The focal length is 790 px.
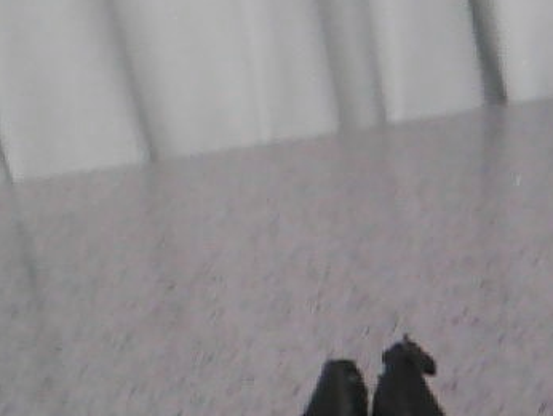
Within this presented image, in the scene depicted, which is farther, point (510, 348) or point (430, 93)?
point (430, 93)

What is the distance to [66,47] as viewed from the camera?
0.592 metres

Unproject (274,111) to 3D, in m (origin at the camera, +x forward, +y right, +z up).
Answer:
(0.628, -0.002, 0.077)

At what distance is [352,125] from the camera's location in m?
0.665

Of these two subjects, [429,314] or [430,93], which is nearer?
[429,314]

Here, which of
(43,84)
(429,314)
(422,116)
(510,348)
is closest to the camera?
(510,348)

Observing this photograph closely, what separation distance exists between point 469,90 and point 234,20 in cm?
20.7

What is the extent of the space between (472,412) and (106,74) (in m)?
0.420

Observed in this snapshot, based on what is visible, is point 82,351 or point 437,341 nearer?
point 437,341

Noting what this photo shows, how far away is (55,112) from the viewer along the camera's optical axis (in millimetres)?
608

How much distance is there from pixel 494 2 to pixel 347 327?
0.415m

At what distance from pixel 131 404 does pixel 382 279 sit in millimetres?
132

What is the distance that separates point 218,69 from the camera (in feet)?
2.046

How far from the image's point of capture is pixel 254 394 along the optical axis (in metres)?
0.306

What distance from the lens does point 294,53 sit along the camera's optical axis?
61.2 cm

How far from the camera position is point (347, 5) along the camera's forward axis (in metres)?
0.631

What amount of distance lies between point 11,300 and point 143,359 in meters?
0.111

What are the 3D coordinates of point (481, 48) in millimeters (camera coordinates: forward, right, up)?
(668, 178, 138)

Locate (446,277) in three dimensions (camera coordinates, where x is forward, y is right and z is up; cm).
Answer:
(37.2, 8.1, -3.4)

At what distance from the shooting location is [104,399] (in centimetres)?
32.1

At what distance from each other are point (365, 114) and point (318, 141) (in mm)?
61

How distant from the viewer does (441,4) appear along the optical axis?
2.048 feet

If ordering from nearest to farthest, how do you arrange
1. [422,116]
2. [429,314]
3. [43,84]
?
[429,314] < [43,84] < [422,116]
